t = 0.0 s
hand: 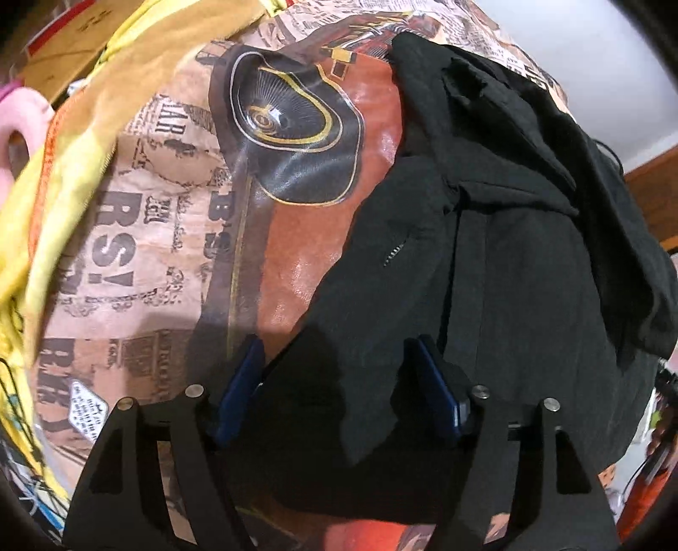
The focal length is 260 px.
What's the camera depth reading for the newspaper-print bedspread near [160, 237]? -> around 0.114 meters
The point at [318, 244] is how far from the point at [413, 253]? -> around 0.051 meters
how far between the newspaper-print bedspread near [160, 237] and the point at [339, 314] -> around 0.103 meters
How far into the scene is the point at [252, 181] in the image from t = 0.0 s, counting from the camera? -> around 0.142 meters
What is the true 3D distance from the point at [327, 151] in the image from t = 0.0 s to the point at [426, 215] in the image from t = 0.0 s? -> around 0.076 meters
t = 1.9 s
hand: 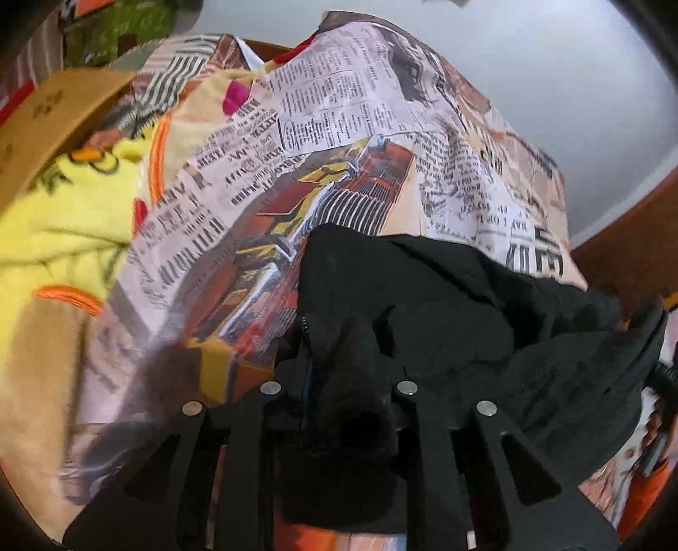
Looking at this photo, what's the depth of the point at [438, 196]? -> around 0.262 meters
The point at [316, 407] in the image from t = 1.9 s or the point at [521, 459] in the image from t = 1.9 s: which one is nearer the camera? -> the point at [521, 459] in the image from t = 1.9 s
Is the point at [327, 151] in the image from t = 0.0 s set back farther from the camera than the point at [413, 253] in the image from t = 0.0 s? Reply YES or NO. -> YES
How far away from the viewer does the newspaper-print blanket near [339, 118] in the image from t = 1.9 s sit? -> around 0.240 meters
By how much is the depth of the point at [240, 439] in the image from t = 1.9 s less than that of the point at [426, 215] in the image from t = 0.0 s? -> 0.079 meters
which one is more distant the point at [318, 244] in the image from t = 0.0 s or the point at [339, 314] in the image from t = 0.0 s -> the point at [318, 244] in the image from t = 0.0 s
